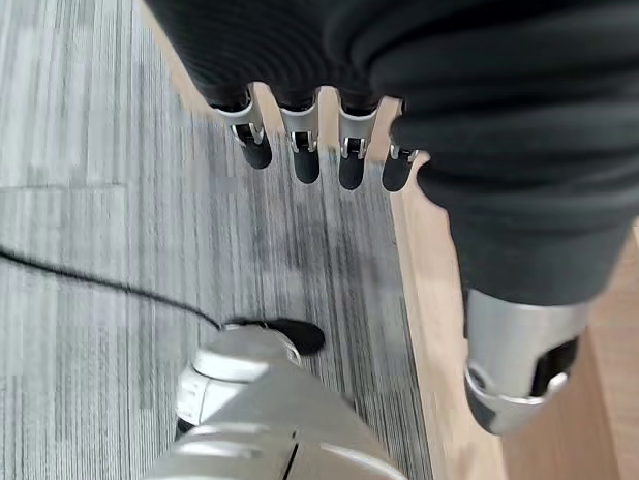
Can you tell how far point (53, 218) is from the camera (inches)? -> Depth: 23.5 inches.
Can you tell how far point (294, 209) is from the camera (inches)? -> Depth: 26.1 inches.
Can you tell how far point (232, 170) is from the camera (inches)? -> Depth: 26.2 inches.
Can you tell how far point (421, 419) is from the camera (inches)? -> Depth: 23.2 inches.
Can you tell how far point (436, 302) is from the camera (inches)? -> Depth: 23.5 inches.
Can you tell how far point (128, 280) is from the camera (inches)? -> Depth: 22.9 inches.
